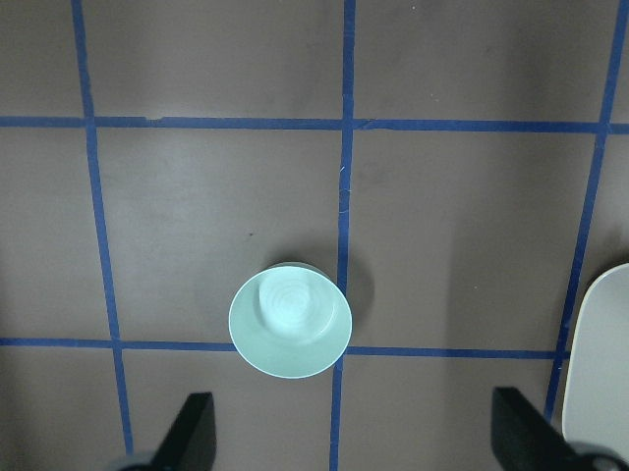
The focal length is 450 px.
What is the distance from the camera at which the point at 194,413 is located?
0.129 metres

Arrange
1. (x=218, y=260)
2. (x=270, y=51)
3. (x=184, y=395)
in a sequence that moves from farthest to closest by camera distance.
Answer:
1. (x=184, y=395)
2. (x=218, y=260)
3. (x=270, y=51)

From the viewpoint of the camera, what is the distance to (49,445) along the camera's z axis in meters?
0.541

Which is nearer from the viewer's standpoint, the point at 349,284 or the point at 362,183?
the point at 362,183

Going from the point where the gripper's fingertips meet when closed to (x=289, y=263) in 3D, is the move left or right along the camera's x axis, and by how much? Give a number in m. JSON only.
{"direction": "left", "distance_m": 0.041}

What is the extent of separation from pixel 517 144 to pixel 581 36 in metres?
0.104

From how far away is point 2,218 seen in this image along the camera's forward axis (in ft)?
1.507

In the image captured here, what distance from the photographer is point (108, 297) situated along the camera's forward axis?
483 mm

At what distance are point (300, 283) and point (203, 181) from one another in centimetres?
14.1

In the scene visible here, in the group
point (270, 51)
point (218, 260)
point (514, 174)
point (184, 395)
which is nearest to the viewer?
point (270, 51)

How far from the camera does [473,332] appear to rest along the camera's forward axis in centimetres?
48.3

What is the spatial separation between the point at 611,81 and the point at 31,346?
2.122 ft

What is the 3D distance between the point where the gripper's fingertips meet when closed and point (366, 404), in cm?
38.0

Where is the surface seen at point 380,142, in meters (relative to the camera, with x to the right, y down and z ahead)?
(0.057, -0.085, 0.428)

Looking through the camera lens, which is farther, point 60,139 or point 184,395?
point 184,395

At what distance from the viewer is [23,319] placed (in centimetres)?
49.2

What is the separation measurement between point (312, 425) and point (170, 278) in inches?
9.18

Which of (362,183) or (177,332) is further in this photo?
(177,332)

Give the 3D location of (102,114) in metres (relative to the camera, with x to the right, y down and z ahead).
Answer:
(-0.205, -0.111, 0.427)

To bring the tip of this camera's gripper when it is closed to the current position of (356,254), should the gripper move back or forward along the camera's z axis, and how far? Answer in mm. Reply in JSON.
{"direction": "forward", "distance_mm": 302}

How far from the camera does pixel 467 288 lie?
0.469m

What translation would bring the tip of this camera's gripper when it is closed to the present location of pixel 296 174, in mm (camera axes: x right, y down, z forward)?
(-34, -116, 279)

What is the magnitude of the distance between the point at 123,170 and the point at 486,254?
36.8cm

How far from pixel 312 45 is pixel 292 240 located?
185 mm

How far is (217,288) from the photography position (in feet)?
1.562

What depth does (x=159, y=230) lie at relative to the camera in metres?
0.459

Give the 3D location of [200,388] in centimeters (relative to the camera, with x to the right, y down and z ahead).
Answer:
(-13.5, 17.6, 51.2)
